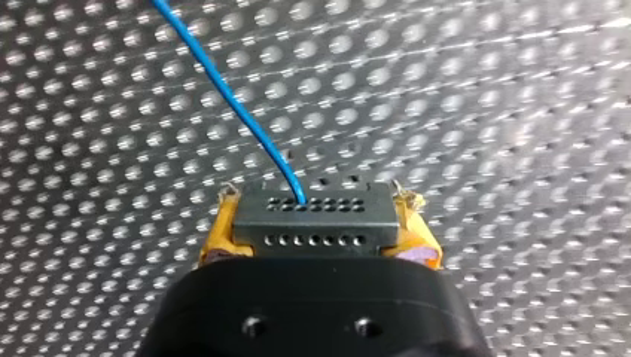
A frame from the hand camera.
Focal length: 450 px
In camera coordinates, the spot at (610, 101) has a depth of 247 millimeters.
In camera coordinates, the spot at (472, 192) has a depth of 271 millimeters.
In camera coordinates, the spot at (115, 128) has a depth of 284 millimeters.
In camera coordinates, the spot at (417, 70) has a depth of 252 millimeters.
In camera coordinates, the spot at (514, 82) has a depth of 248 millimeters.
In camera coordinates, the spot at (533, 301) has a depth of 291 millimeters.
